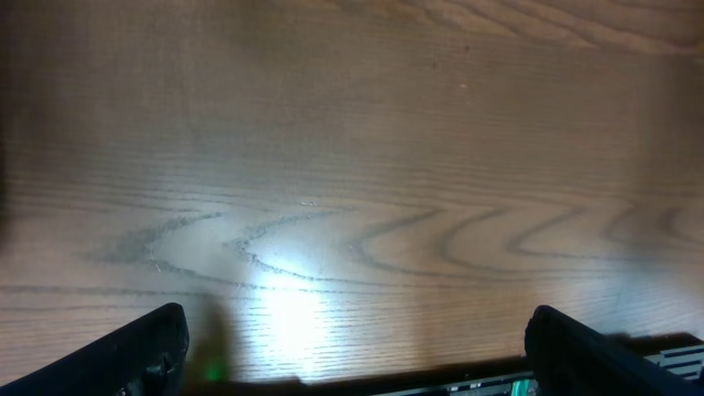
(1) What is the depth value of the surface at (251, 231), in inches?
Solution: 13.5 inches.
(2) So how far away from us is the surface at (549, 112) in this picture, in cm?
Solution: 38.9 centimetres.
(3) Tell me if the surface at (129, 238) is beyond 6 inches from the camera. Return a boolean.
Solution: True
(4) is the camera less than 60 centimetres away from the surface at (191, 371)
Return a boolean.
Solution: True
